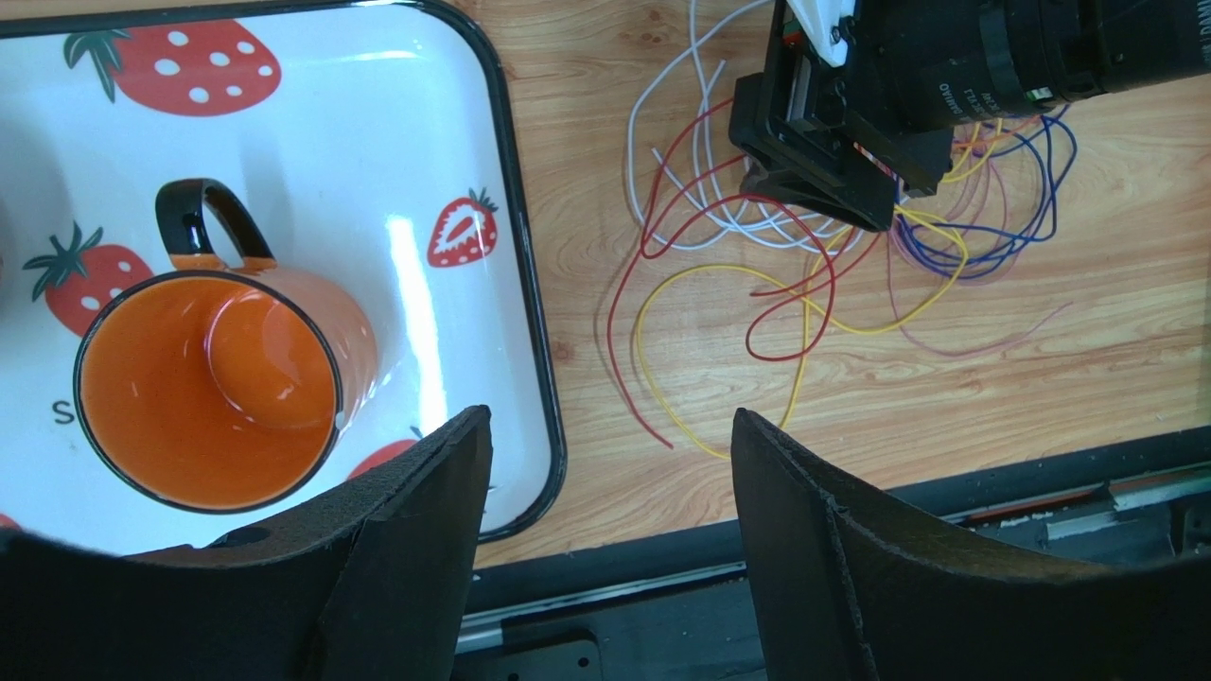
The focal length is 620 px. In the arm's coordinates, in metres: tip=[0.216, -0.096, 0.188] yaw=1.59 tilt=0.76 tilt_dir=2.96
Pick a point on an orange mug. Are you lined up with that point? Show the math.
Orange mug: at (229, 353)
Going straight down, the gripper lands at: (552, 339)
Offset right in the picture: about -0.152 m
Offset up in the picture: about -0.004 m
Picture right, in the arm's axes = (cos(yaw), sin(yaw)) = (cos(1.59), sin(1.59)) = (-0.019, 1.000)
Picture up, in the arm's axes = (-sin(yaw), cos(yaw)) = (-1.000, -0.019)
Move = offset right * picture right + offset up * picture up = -0.152 * (-0.019, 1.000) + (-0.004) * (-1.000, -0.019) = (0.007, -0.152) m
Target = tip + move = (0.216, -0.096) + (0.007, -0.152) = (0.223, -0.248) m
Distance to move = sqrt(0.007^2 + (-0.152)^2) = 0.152 m
Lined up (within 0.02 m)? 0.152 >= 0.02, so no
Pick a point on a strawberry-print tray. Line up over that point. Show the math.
Strawberry-print tray: at (322, 102)
Going straight down, the gripper lands at: (552, 339)
Offset right in the picture: about -0.106 m
Offset up in the picture: about 0.112 m
Picture right, in the arm's axes = (cos(yaw), sin(yaw)) = (cos(1.59), sin(1.59)) = (-0.019, 1.000)
Picture up, in the arm's axes = (-sin(yaw), cos(yaw)) = (-1.000, -0.019)
Move = offset right * picture right + offset up * picture up = -0.106 * (-0.019, 1.000) + 0.112 * (-1.000, -0.019) = (-0.110, -0.108) m
Target = tip + move = (0.216, -0.096) + (-0.110, -0.108) = (0.106, -0.204) m
Distance to move = sqrt((-0.110)^2 + (-0.108)^2) = 0.154 m
Lined up before moving (within 0.02 m)? 0.154 >= 0.02, so no
